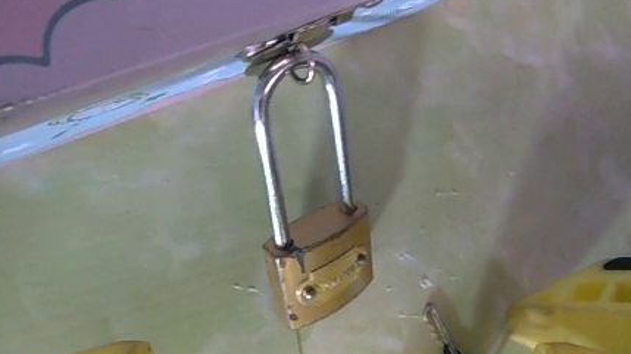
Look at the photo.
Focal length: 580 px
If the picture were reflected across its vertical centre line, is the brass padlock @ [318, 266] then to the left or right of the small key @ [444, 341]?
Right
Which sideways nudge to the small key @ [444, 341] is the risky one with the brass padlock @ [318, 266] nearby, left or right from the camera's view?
Left
